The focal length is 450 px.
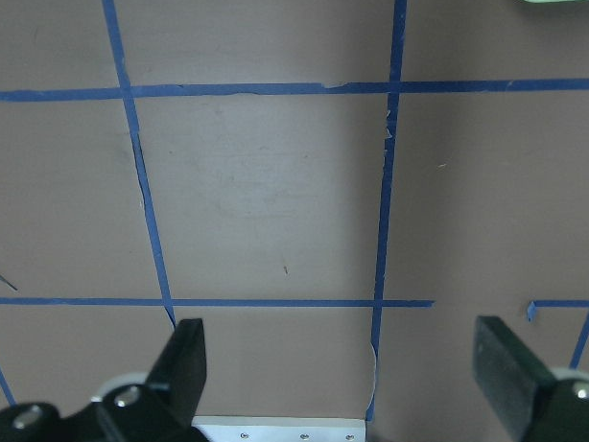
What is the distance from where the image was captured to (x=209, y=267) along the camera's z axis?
0.486 metres

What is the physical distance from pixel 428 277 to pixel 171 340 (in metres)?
0.393

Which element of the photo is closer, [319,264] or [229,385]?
[319,264]

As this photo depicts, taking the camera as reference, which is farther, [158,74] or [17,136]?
[17,136]

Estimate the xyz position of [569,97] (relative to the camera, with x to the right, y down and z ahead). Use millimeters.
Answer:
(240, -108, 383)

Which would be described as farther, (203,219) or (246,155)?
(203,219)

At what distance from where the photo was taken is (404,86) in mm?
387

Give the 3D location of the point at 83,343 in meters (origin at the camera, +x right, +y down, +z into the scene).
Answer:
(-0.254, 0.148, 0.549)

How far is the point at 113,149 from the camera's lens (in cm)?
42.9

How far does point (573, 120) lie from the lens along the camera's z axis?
1.286 feet

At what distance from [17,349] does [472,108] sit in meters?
0.586

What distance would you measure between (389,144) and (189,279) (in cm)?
25.8

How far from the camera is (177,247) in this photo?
18.76 inches

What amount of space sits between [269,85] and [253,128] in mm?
42

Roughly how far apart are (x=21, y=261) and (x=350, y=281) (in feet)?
1.179

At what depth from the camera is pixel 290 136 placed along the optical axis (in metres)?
0.413

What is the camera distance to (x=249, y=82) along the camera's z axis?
0.393m

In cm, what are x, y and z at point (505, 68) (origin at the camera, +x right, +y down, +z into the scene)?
(17.9, -13.0, 37.5)

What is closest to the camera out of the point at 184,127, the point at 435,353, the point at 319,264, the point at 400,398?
the point at 184,127

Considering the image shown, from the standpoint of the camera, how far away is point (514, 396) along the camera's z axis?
11.3 cm

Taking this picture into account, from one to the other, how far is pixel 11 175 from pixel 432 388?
52.8cm

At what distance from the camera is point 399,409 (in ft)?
1.885

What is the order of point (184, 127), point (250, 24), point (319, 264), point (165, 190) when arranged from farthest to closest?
point (319, 264) > point (165, 190) > point (184, 127) > point (250, 24)
